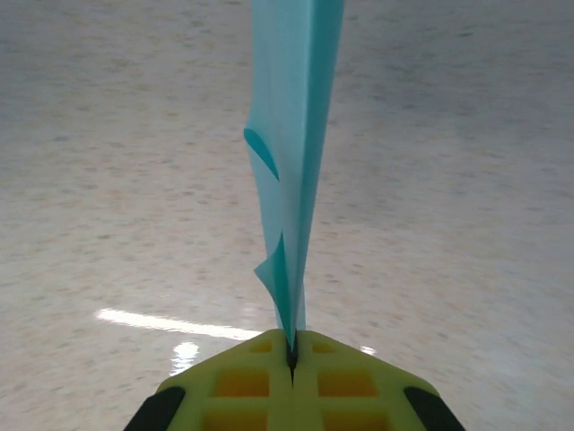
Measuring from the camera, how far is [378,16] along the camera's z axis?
22.8 centimetres

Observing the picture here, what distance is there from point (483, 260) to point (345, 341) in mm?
112

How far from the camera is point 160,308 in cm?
25.7

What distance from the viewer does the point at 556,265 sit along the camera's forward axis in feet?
0.791

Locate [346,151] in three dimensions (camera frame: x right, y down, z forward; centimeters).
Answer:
(4.0, -4.6, 23.9)

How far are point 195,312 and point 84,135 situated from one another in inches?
5.85

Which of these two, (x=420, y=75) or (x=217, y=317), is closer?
(x=420, y=75)

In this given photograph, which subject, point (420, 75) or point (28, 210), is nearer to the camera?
point (420, 75)

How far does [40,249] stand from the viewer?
0.840 ft

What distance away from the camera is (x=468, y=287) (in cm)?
24.5

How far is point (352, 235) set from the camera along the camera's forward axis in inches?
9.64

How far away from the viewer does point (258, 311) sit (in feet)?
0.832

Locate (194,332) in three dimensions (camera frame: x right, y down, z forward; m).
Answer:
(-0.069, 0.084, 0.258)

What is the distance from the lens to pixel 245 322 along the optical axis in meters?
0.255

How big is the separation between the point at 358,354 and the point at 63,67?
0.273 m

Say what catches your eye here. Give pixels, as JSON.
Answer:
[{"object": "paper plane", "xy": [291, 135]}]

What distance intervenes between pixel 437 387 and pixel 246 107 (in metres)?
0.242
